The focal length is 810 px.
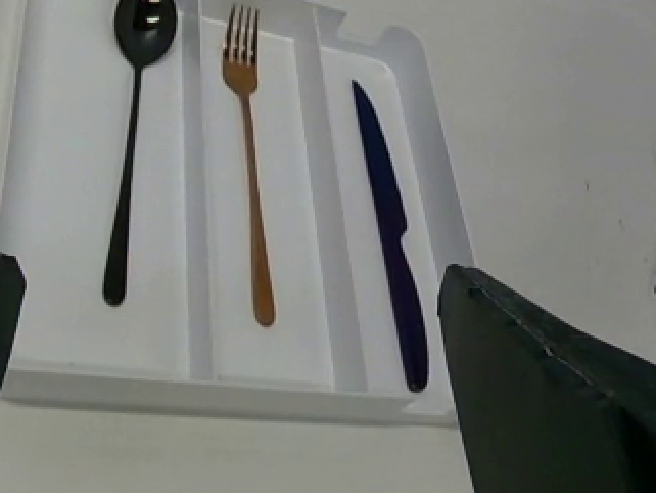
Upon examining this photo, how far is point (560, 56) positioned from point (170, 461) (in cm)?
49.2

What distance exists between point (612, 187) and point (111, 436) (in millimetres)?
430

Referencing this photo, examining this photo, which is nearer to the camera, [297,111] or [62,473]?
[62,473]

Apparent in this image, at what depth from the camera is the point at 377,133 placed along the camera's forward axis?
1.727 feet

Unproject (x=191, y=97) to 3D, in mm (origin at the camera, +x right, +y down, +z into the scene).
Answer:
(-82, -89, 471)

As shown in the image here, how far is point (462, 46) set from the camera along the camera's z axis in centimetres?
63.1

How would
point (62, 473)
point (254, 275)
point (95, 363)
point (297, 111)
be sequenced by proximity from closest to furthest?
point (62, 473), point (95, 363), point (254, 275), point (297, 111)

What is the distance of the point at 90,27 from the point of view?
1.520ft

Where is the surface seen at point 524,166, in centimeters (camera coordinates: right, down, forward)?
(14.0, -5.8, 59.0)

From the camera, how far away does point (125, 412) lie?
0.37 meters

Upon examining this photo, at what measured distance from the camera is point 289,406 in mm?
394

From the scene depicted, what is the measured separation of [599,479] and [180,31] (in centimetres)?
45.6

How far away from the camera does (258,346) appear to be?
41.4 centimetres

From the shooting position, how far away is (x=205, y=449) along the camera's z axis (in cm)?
37.6

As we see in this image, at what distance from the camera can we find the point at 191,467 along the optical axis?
1.210 ft

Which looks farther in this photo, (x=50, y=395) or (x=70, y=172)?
(x=70, y=172)

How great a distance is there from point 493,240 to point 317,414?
7.53 inches

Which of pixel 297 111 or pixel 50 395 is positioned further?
pixel 297 111

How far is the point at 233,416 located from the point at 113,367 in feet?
0.21

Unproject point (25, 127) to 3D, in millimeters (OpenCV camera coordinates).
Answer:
(-160, -62, 409)

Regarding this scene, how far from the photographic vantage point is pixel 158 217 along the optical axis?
0.42 m

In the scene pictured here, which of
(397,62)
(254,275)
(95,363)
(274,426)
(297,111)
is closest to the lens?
(95,363)

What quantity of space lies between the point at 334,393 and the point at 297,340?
4.5 cm
